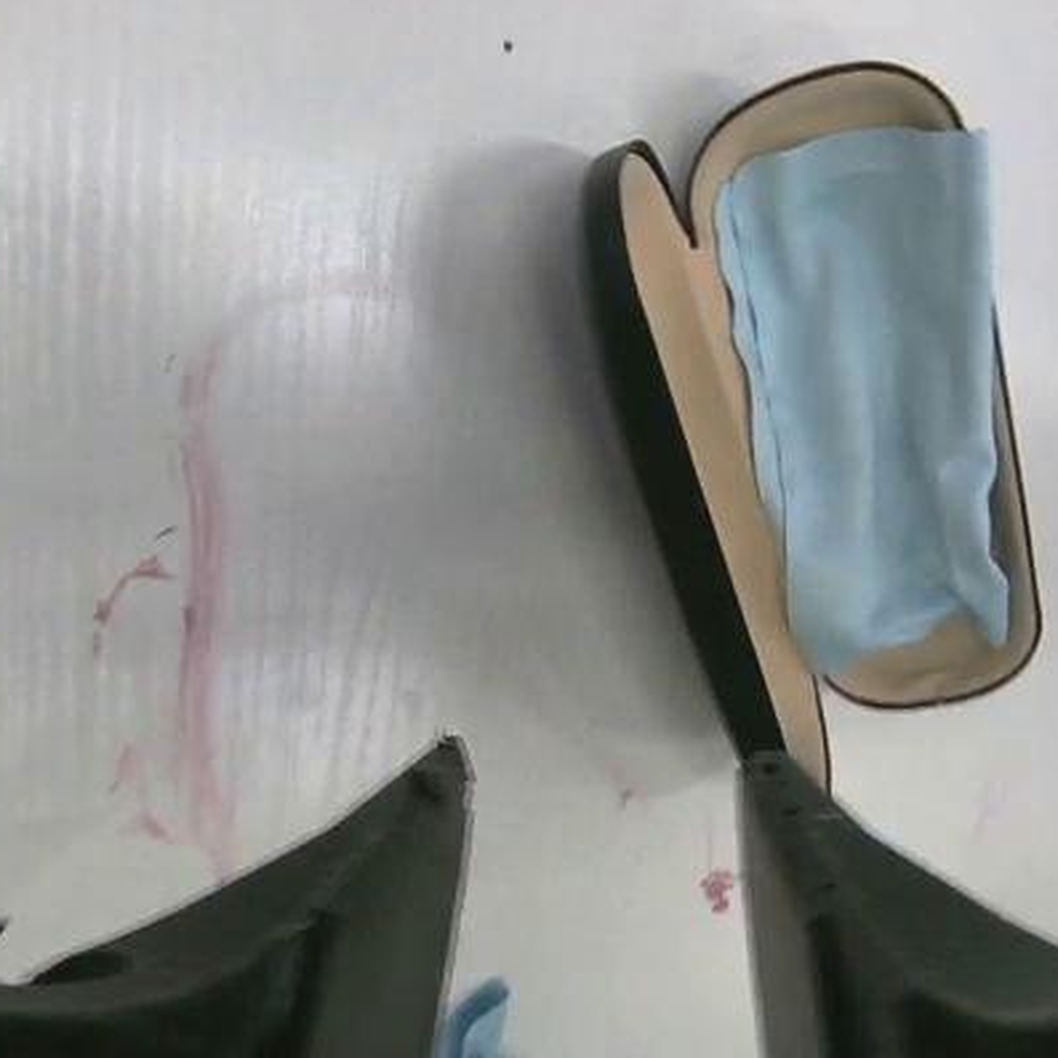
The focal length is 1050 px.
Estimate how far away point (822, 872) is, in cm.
9.8
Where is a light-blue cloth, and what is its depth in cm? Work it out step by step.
Location: (851, 233)
Edge pixels: (848, 135), (872, 652)
Span in pixels = √((872 − 848)² + (652 − 135)²) = 518 px
Actual span ≈ 12.4 cm
Depth = focal length × actual span ÷ span in pixels = 1050 × 12.4 ÷ 518 = 25.1 cm
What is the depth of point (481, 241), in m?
0.210
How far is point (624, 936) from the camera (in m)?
0.284
